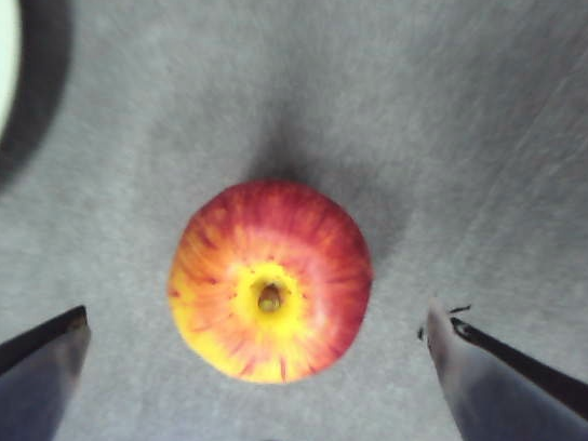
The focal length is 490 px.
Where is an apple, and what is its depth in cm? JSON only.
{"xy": [270, 281], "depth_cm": 15.6}
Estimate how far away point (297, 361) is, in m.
0.16
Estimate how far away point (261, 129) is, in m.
0.22
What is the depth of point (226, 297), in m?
0.16
